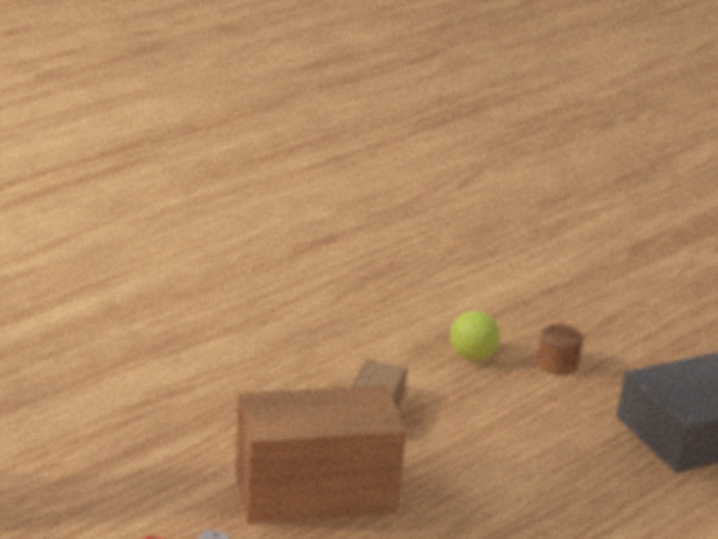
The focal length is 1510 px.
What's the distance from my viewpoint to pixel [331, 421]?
roughly 1.09 meters
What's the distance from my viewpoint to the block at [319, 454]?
roughly 1.08 meters
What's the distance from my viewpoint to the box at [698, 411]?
roughly 1.19 meters
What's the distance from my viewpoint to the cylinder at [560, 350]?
roughly 1.29 meters
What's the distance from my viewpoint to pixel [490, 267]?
roughly 1.47 meters
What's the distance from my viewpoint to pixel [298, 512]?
roughly 1.10 meters
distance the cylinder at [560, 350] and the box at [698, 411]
roughly 0.14 meters
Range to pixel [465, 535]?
roughly 1.11 meters
